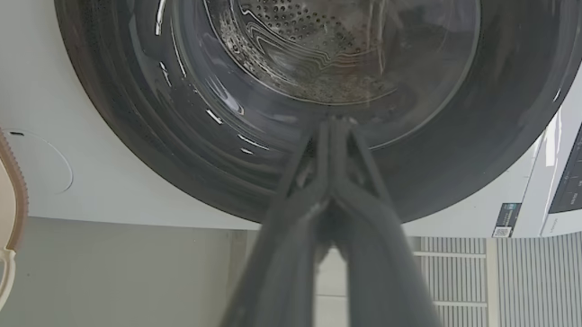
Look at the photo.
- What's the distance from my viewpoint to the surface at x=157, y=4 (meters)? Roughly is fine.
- 0.43 m
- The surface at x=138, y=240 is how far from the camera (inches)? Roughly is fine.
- 43 in
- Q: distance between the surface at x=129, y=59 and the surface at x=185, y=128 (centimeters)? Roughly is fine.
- 9 cm
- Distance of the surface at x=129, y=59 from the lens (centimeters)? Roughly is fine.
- 45 cm
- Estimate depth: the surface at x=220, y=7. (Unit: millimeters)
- 490 mm
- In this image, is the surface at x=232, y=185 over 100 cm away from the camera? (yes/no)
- No
